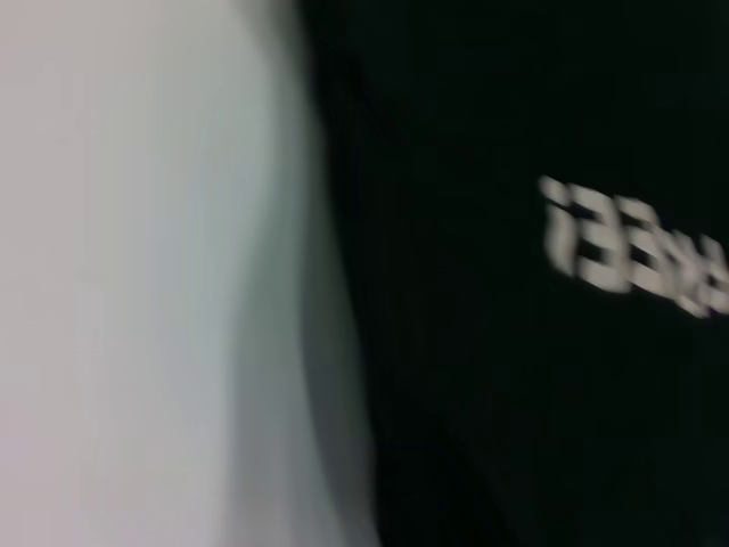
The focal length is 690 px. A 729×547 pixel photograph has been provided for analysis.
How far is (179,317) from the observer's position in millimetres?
203

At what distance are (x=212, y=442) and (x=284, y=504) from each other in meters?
0.03

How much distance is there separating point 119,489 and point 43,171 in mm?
88

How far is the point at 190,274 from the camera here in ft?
0.69

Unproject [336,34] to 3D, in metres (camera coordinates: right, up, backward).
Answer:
(-0.008, 0.091, -0.260)

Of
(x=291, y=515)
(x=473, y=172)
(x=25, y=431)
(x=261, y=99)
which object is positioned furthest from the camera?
(x=473, y=172)

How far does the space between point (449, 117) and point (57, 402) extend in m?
0.19

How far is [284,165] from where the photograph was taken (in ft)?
0.81

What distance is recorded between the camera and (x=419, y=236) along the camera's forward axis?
0.26 m

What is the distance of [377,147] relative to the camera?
26.5cm

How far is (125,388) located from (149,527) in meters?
0.04

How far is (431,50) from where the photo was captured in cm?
30.3

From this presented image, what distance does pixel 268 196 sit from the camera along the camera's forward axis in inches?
9.33

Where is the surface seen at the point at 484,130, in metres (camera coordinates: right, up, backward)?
(0.057, 0.066, -0.309)

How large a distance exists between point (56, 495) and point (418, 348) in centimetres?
12.5

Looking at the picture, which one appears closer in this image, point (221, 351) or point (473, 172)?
point (221, 351)

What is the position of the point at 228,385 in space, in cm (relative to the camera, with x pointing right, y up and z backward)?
(-3.8, -3.2, -20.7)

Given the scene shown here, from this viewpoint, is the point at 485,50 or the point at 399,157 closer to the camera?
the point at 399,157

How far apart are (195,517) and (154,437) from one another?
2.5 centimetres

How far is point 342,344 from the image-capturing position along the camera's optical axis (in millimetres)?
238

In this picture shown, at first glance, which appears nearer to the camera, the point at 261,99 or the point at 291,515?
the point at 291,515

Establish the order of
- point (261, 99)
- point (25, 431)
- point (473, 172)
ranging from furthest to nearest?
point (473, 172)
point (261, 99)
point (25, 431)

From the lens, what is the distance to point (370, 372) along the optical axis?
0.24 m
